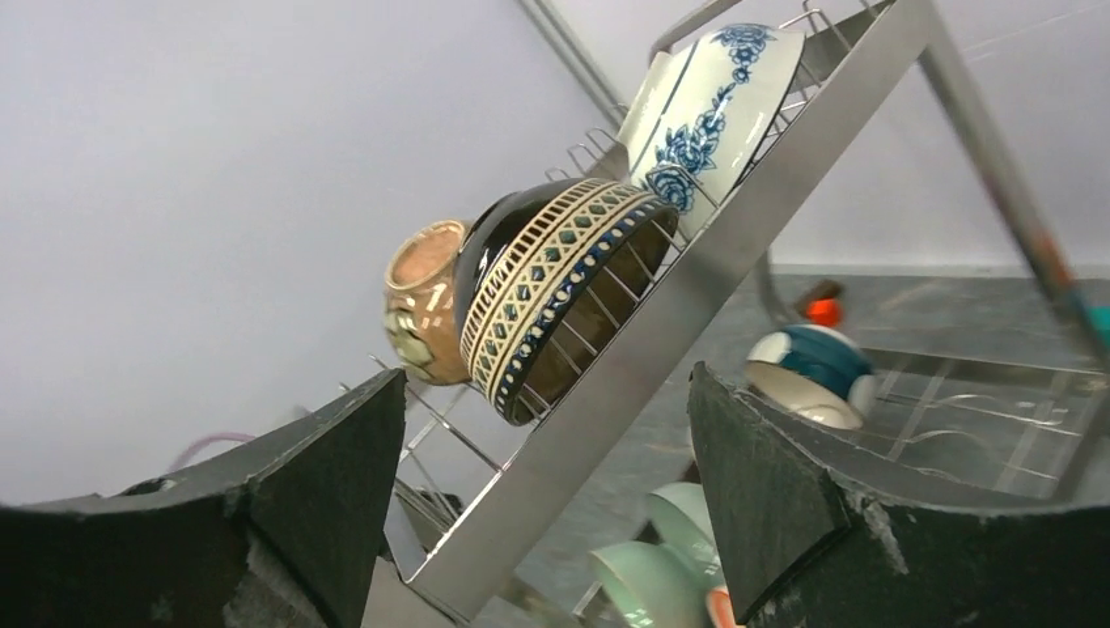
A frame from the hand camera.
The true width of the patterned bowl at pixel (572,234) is 91 mm.
